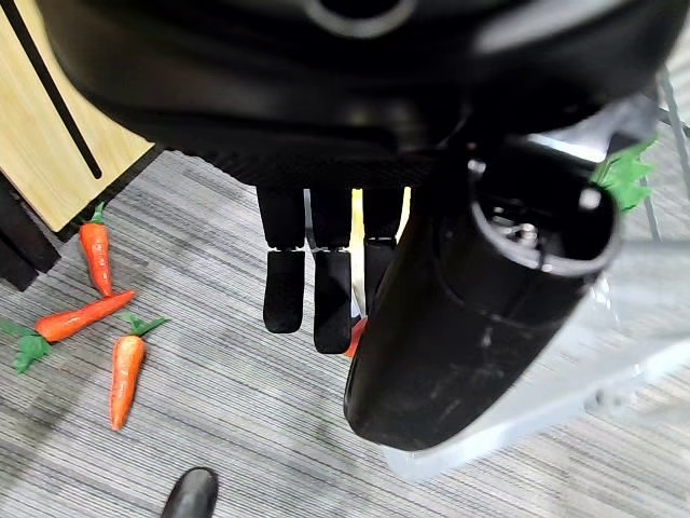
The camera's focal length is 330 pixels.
Q1. Could you estimate how far pixel (93, 227) is from the camera (centimetres)? Leave out the unit.
A1. 60.9

Q2. What's farther from the viewpoint: pixel (115, 396) or pixel (490, 218)?
A2. pixel (115, 396)

Q3. So how far is pixel (490, 218) from pixel (195, 188) (centimetres)? Leave out the unit.
A3. 83.2

Q4. Estimate how far from the lens pixel (201, 490) is. Use centimetres. Leave out the unit.
A4. 52.2

